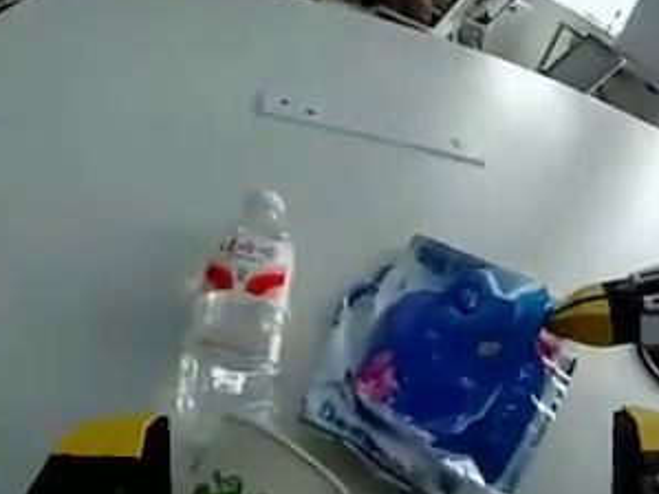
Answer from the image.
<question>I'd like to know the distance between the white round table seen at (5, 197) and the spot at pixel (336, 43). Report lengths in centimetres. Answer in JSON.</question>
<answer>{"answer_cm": 62.3}</answer>
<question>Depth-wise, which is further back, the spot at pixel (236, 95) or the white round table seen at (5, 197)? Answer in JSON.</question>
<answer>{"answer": "spot at pixel (236, 95)"}</answer>
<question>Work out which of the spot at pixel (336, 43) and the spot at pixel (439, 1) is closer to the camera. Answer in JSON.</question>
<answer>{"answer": "spot at pixel (336, 43)"}</answer>
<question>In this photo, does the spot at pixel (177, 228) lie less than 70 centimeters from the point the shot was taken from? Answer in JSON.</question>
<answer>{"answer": true}</answer>
